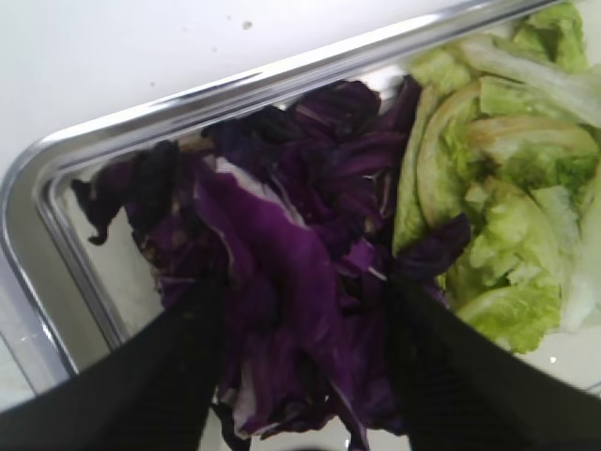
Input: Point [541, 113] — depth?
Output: Roughly 0.156 meters
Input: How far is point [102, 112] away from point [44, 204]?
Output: Roughly 0.035 meters
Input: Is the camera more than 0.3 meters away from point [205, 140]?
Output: No
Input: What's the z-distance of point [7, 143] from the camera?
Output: Roughly 0.153 meters
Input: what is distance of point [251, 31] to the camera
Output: Roughly 0.158 meters
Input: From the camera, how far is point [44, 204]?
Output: Roughly 0.150 meters
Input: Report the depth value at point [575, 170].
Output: Roughly 0.160 meters
